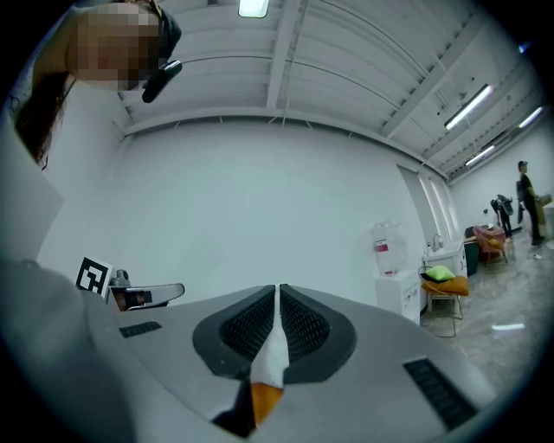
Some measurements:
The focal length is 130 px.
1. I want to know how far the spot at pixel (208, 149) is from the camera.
~1.13 m
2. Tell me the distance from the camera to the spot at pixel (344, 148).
~1.50 m
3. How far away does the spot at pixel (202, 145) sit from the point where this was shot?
~1.14 m
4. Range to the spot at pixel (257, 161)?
~1.17 m
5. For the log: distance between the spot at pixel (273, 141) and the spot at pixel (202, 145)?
~0.74 m
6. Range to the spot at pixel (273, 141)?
~1.30 m
